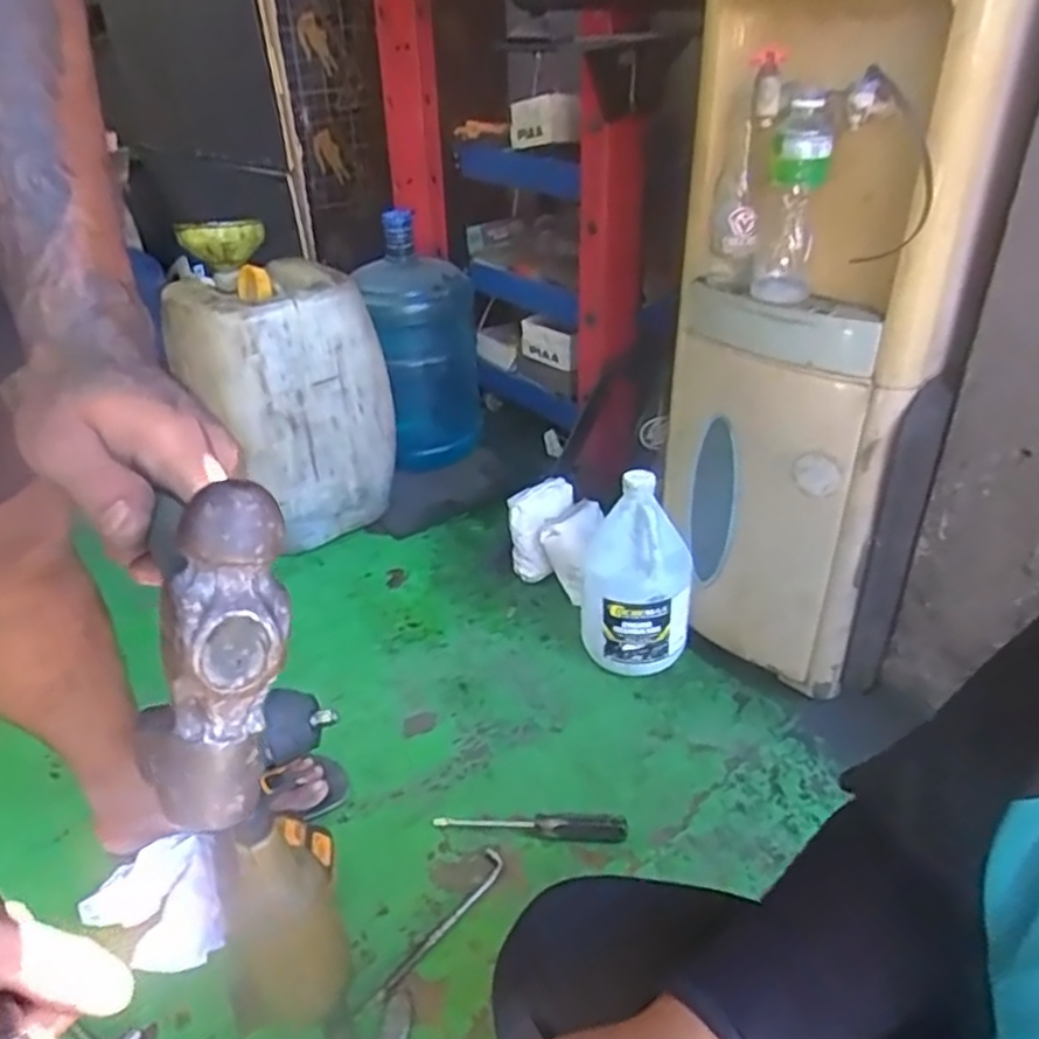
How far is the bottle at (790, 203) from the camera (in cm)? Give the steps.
Edges: (813, 88), (776, 304)
Physical span across the view ≈ 24.2 cm
Span in the image = √((813 − 776)² + (304 − 88)²) = 219 px
Focal length ≈ 800 px
Depth = focal length × physical span ÷ span in the image = 800 × 24.2 ÷ 219 = 88.4 cm
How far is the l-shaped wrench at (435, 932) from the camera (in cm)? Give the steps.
Edges: (493, 848), (363, 1010)
Physical span across the view ≈ 21.8 cm
Span in the image = √((493 − 363)² + (1010 − 848)²) = 208 px
Depth = focal length × physical span ÷ span in the image = 800 × 21.8 ÷ 208 = 83.8 cm
